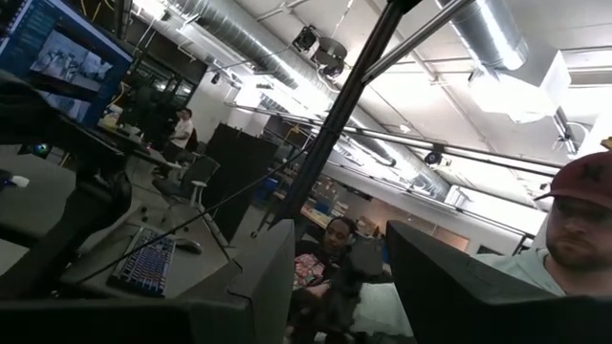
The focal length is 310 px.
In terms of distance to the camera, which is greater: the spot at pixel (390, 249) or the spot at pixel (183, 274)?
My answer is the spot at pixel (183, 274).
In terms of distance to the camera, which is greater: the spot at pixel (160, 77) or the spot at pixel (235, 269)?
My answer is the spot at pixel (160, 77).
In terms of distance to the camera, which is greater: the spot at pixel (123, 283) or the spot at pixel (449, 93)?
My answer is the spot at pixel (449, 93).
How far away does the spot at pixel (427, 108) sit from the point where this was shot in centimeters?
That's 388.2 cm.
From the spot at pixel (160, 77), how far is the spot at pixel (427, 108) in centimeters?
The distance is about 401.0 cm.
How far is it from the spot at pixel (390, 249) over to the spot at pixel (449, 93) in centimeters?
roughly 368.7 cm
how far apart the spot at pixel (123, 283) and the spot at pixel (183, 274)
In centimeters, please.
Straight line: 24.5 cm.
